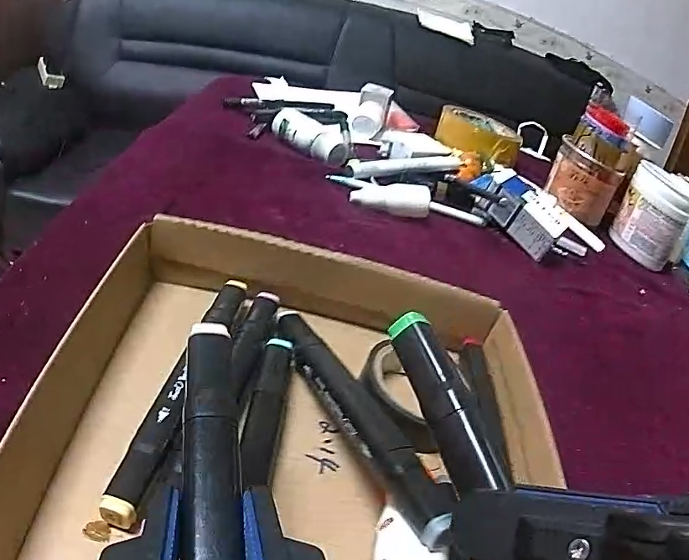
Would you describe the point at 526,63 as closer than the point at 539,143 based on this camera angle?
No

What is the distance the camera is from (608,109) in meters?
0.517

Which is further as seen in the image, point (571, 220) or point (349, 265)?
point (571, 220)

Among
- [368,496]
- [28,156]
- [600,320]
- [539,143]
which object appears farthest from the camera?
[539,143]

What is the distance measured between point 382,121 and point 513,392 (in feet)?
1.422

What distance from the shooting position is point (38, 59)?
133.8 cm

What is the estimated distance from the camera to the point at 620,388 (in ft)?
1.096

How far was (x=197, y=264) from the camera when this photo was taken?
0.270 meters

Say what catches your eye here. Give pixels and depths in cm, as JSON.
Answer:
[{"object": "cardboard box", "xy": [64, 374], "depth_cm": 17.3}, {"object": "white-capped marker", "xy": [211, 543], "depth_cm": 9.5}]

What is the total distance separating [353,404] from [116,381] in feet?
0.345

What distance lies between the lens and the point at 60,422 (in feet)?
0.556

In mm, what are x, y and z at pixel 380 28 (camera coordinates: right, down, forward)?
(148, -755, 1424)

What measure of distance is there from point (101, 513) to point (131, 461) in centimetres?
2.2

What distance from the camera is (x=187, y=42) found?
136.0 cm

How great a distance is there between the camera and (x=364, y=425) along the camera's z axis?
0.193m

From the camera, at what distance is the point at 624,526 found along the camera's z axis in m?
0.085

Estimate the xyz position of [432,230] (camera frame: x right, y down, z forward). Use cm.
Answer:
(7.5, -4.3, 43.0)

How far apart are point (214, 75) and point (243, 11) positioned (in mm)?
224
